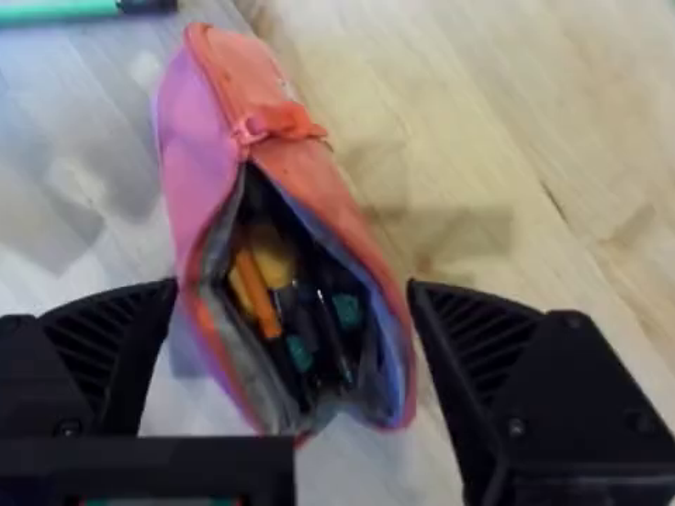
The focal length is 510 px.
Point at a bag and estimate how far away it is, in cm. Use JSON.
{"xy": [245, 153], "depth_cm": 20.9}
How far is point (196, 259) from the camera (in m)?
0.23
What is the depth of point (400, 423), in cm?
23.6
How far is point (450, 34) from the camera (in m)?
0.30
